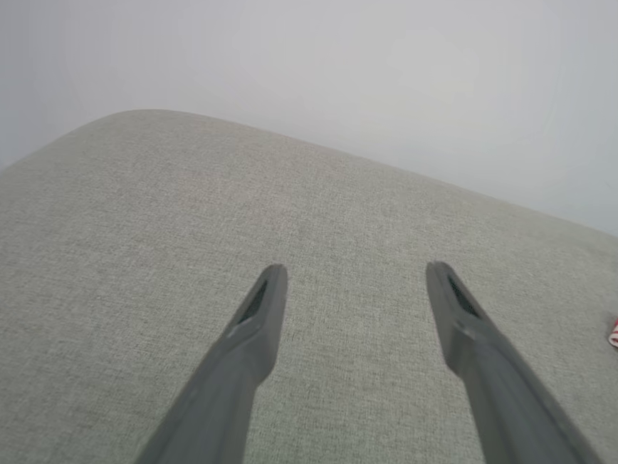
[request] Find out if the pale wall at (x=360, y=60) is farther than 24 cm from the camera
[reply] yes
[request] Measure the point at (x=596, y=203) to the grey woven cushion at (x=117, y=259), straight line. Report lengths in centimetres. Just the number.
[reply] 73.8
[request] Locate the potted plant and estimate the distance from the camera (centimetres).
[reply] no potted plant visible
